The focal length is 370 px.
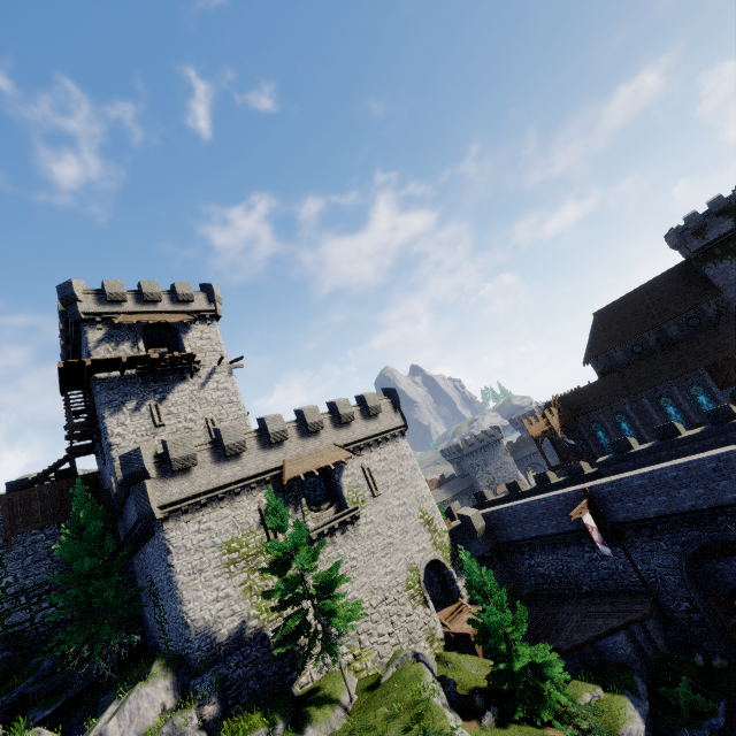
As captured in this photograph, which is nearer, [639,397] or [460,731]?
[460,731]

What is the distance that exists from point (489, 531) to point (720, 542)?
14.6 metres

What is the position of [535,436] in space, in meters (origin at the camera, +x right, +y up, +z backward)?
(21.02, -8.59, -46.22)

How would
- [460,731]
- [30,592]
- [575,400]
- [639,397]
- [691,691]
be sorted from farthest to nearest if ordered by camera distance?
1. [575,400]
2. [639,397]
3. [30,592]
4. [691,691]
5. [460,731]

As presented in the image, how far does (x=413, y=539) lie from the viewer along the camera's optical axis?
91.5 ft

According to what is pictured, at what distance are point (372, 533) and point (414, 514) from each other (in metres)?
4.40

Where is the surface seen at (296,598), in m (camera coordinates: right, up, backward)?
(-3.67, -11.77, -18.78)

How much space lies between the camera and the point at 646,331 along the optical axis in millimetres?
44062

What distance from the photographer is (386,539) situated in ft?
87.4

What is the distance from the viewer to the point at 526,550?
1158 inches

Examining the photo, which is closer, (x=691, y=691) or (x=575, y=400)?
(x=691, y=691)

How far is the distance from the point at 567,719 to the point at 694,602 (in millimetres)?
11452

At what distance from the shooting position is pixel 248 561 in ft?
69.2

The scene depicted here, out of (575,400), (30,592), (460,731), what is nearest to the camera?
(460,731)

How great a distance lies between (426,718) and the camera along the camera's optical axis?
14758mm

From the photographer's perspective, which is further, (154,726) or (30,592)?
(30,592)

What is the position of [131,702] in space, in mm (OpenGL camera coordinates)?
(-10436, -14752, -16250)

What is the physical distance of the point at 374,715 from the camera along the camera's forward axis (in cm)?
1582

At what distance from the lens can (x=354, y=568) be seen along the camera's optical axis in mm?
24328

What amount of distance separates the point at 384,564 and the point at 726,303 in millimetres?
44327

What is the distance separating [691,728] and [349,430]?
2352 cm

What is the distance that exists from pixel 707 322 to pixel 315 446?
44.6 m

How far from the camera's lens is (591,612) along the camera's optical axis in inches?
939
